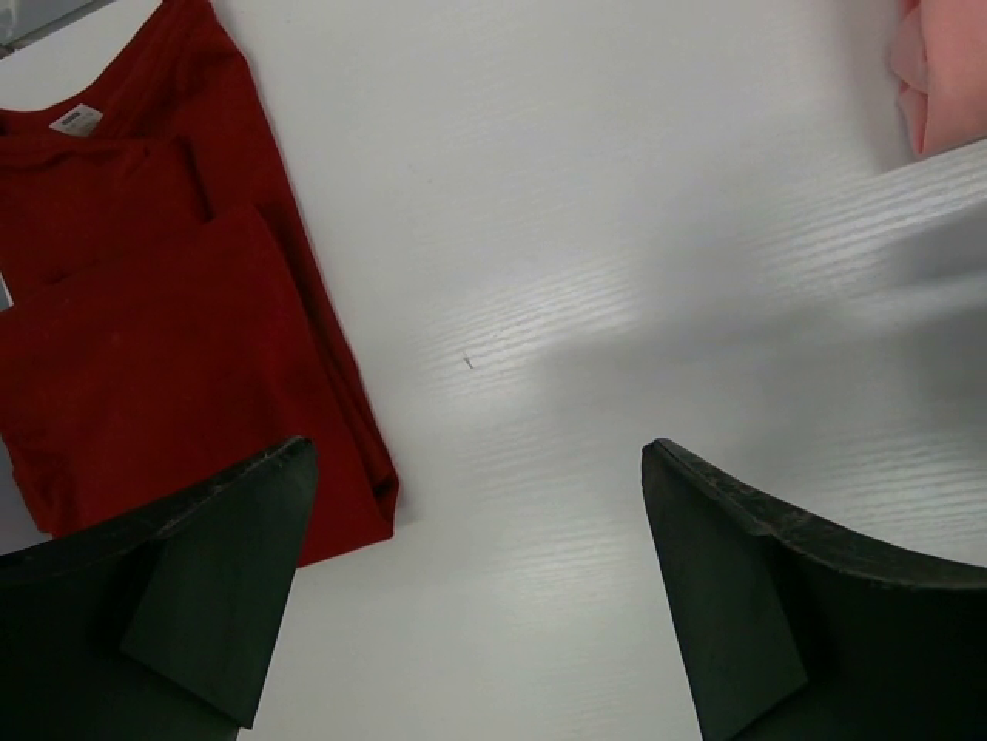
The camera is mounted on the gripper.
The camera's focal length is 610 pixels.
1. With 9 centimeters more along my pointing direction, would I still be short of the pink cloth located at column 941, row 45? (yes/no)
yes
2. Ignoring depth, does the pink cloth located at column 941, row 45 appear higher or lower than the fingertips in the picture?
higher
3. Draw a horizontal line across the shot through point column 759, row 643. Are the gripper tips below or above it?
above
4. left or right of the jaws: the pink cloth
right
